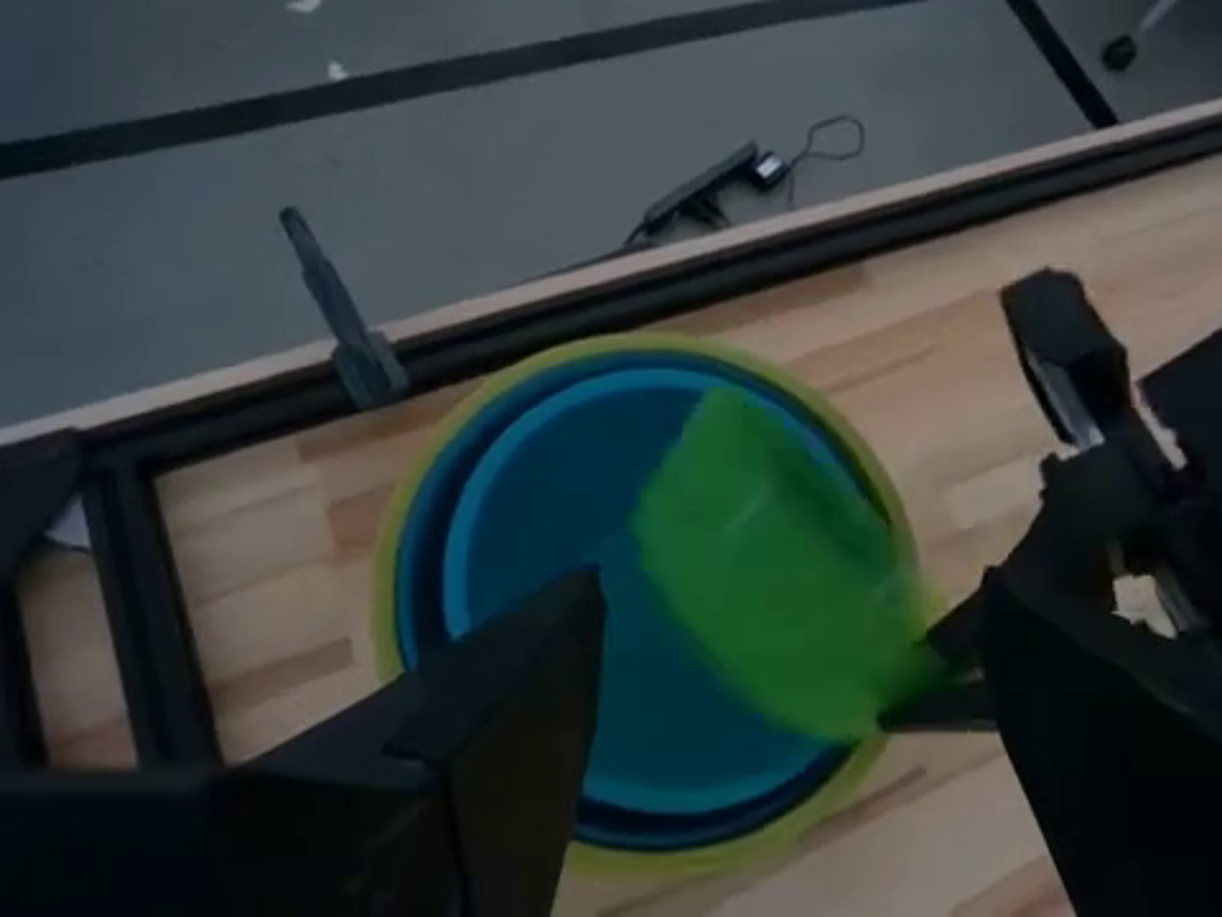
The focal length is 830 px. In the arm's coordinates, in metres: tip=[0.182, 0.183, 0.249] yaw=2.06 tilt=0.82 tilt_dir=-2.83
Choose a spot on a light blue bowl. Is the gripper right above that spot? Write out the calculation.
Light blue bowl: pixel (558, 510)
Where the gripper would land: (661, 762)
Offset right in the image ≈ -0.039 m
Offset up in the image ≈ 0.083 m
Image right, in the arm's axes = (cos(yaw), sin(yaw)) = (cos(2.06), sin(2.06)) = (-0.470, 0.883)
Image up, in the arm's axes = (-sin(yaw), cos(yaw)) = (-0.883, -0.470)
Move = offset right × image right + offset up × image up = -0.039 × (-0.470, 0.883) + 0.083 × (-0.883, -0.470) = (-0.055, -0.073) m
Target = tip + move = (0.182, 0.183) + (-0.055, -0.073) = (0.127, 0.110) m
Length of the move = √((-0.055)² + (-0.073)²) = 0.091 m
Lined up (within 0.02 m)? 0.091 ≥ 0.02, so no
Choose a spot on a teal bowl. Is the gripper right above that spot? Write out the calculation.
Teal bowl: pixel (668, 681)
Where the gripper would land: (661, 762)
Offset right in the image ≈ 0.002 m
Offset up in the image ≈ 0.026 m
Image right, in the arm's axes = (cos(yaw), sin(yaw)) = (cos(2.06), sin(2.06)) = (-0.470, 0.883)
Image up, in the arm's axes = (-sin(yaw), cos(yaw)) = (-0.883, -0.470)
Move = offset right × image right + offset up × image up = 0.002 × (-0.470, 0.883) + 0.026 × (-0.883, -0.470) = (-0.024, -0.010) m
Target = tip + move = (0.182, 0.183) + (-0.024, -0.010) = (0.158, 0.173) m
Length of the move = √((-0.024)² + (-0.010)²) = 0.026 m
Lined up (within 0.02 m)? 0.026 ≥ 0.02, so no
